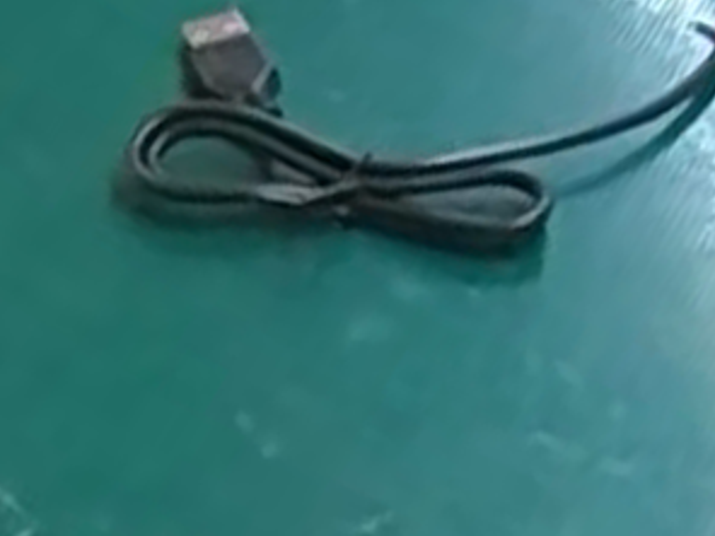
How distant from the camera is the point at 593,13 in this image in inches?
15.41

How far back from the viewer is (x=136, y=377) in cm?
32.1

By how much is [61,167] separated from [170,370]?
0.200 feet

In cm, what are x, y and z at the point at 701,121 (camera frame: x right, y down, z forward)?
(6.5, -2.7, 36.7)

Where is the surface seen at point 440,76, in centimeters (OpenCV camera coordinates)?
(1.6, -3.7, 37.4)

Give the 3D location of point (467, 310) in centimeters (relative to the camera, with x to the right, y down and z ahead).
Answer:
(1.9, 0.7, 33.3)

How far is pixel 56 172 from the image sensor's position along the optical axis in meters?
0.363

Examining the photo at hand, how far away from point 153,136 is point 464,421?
0.085 meters

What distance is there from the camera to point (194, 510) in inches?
11.63

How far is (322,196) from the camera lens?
1.131 ft

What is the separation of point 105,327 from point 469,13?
114 mm

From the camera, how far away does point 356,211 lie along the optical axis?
0.344m

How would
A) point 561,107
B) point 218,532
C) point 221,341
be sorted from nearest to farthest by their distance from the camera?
point 218,532 < point 221,341 < point 561,107

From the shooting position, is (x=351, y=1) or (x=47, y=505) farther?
(x=351, y=1)

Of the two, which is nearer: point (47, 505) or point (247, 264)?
point (47, 505)

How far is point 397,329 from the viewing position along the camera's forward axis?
32.7 cm

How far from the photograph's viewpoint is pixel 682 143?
1.191 feet

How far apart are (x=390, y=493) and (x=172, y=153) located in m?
0.089

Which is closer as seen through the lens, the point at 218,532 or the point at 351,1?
the point at 218,532

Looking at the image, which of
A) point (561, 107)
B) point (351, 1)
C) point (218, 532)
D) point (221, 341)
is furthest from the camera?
point (351, 1)

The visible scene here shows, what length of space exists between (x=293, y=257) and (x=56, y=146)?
0.058m

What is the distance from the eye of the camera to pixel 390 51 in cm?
38.4

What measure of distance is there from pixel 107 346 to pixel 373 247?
0.051 meters
